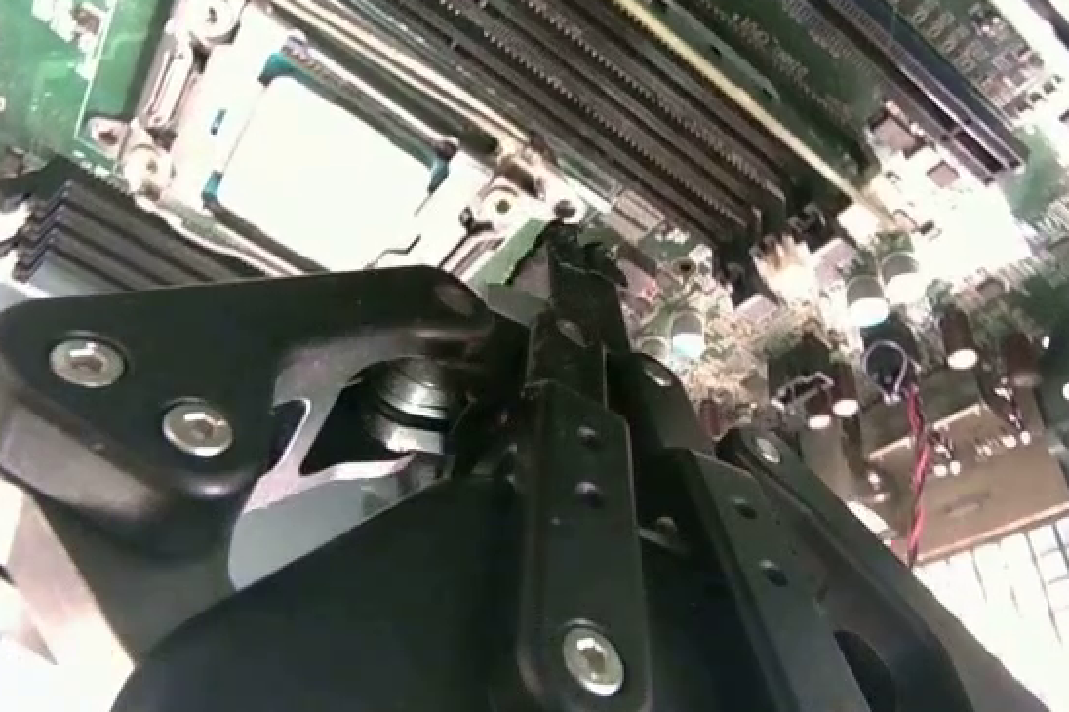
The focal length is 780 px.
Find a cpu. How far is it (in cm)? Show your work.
Position in the image: (313, 166)
Endpoints: (243, 133), (401, 230)
Span in pixels = sqrt((401 - 243)^2 + (230 - 133)^2) = 185 px
Real span: about 4.0 cm
Depth = focal length * real span / span in pixels = 780 * 4.0 / 185 = 16.9 cm
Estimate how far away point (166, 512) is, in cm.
6.5
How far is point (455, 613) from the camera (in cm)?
6.9
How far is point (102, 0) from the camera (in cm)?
15.8
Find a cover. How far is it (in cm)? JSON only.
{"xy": [459, 186], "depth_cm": 16.7}
